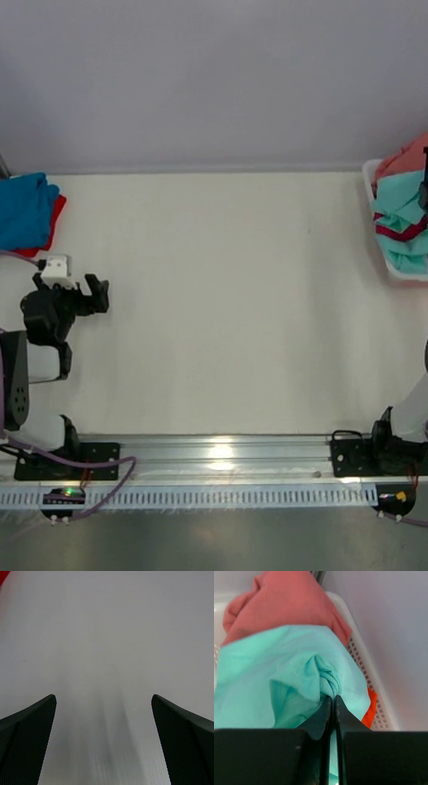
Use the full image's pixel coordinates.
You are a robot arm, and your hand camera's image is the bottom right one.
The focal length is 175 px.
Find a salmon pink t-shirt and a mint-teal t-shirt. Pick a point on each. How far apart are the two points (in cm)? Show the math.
Salmon pink t-shirt: at (281, 602), depth: about 25.0 cm
Mint-teal t-shirt: at (281, 673), depth: about 14.6 cm
Gap across the image: about 11.0 cm
Depth gap = 25.0 - 14.6 = 10.4 cm
Distance = sqrt(gap across the image^2 + depth gap^2) = sqrt(11.0^2 + 10.4^2) = 15.1 cm
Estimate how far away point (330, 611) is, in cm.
31.3
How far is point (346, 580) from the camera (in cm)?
34.1
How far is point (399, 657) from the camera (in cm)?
28.9
